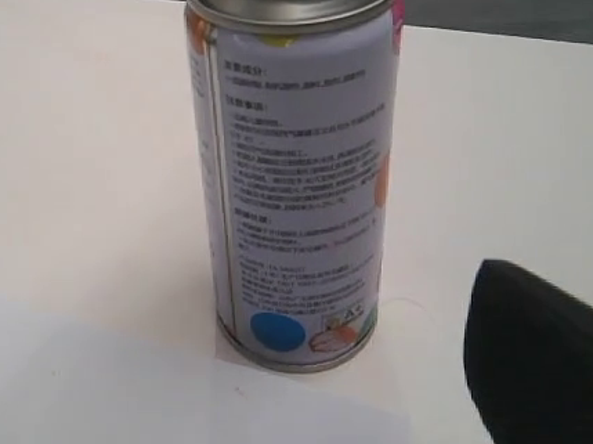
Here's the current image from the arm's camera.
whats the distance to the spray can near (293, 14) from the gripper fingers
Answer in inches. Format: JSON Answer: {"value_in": 3.4}
